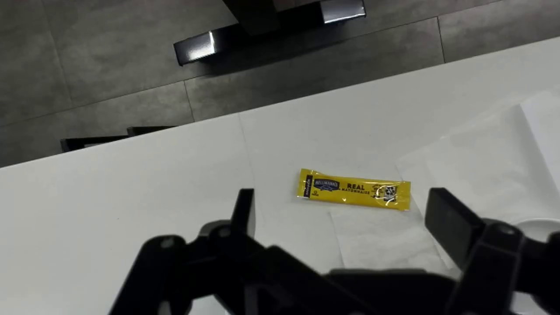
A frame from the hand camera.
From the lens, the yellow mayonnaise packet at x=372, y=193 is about 312 millimetres away.
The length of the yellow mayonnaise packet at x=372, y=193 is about 109 millimetres.
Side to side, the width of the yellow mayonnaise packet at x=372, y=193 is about 25 millimetres.
